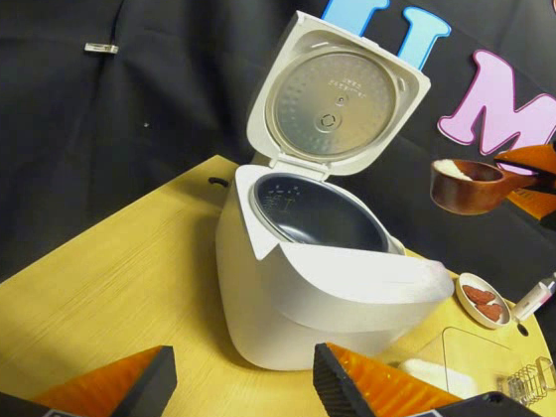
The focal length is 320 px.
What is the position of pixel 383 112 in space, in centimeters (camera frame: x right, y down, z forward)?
(16.9, -16.9, 46.0)

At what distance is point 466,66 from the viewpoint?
630 millimetres

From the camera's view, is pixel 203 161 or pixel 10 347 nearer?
pixel 10 347

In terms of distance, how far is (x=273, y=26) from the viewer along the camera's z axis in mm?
684

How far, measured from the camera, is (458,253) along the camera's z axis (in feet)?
2.704

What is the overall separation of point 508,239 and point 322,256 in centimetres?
83.7

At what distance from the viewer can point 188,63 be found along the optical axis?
72.2 centimetres

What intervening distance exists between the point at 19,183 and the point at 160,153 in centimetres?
41.9

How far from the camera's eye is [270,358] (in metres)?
0.306

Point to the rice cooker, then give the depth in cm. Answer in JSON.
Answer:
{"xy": [314, 272], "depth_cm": 24.9}

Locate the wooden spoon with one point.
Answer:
(467, 187)

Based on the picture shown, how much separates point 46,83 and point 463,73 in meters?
1.032

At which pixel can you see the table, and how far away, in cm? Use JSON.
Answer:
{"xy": [121, 301], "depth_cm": 34.2}

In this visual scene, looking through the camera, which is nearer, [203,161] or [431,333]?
[431,333]

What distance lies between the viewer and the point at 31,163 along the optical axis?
63.2cm

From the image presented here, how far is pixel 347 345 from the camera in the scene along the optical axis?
30.6 cm

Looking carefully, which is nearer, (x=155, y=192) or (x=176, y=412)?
(x=176, y=412)

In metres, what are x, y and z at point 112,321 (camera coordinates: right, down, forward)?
(-0.188, 0.151, 0.311)

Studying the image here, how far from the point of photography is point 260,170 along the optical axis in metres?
0.472

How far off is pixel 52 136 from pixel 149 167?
1.026 ft
